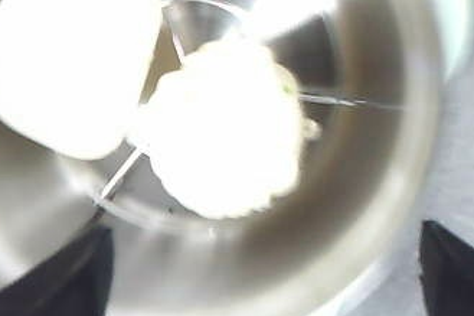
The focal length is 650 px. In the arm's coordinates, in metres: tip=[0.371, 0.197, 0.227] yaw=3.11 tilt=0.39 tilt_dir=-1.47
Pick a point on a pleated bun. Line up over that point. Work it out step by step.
Pleated bun: pixel (221, 124)
Where the gripper would land: (280, 187)
Offset right in the picture: about -0.019 m
Offset up in the picture: about 0.019 m
Picture right, in the arm's axes = (cos(yaw), sin(yaw)) = (cos(3.11), sin(3.11)) = (-1.000, 0.032)
Picture up, in the arm's axes = (-sin(yaw), cos(yaw)) = (-0.032, -1.000)
Move = offset right * picture right + offset up * picture up = -0.019 * (-1.000, 0.032) + 0.019 * (-0.032, -1.000) = (0.018, -0.020) m
New position = tip + move = (0.371, 0.197) + (0.018, -0.020) = (0.389, 0.177) m
Distance to move = sqrt(0.018^2 + (-0.020)^2) = 0.027 m
Lined up before the move (within 0.02 m)? 0.027 >= 0.02, so no
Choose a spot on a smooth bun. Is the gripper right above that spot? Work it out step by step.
Smooth bun: pixel (68, 54)
Where the gripper would land: (280, 187)
Offset right in the picture: about -0.061 m
Offset up in the picture: about 0.040 m
Picture right, in the arm's axes = (cos(yaw), sin(yaw)) = (cos(3.11), sin(3.11)) = (-1.000, 0.032)
Picture up, in the arm's axes = (-sin(yaw), cos(yaw)) = (-0.032, -1.000)
Move = offset right * picture right + offset up * picture up = -0.061 * (-1.000, 0.032) + 0.040 * (-0.032, -1.000) = (0.060, -0.042) m
New position = tip + move = (0.371, 0.197) + (0.060, -0.042) = (0.431, 0.155) m
Distance to move = sqrt(0.060^2 + (-0.042)^2) = 0.073 m
Lined up (within 0.02 m)? 0.073 >= 0.02, so no
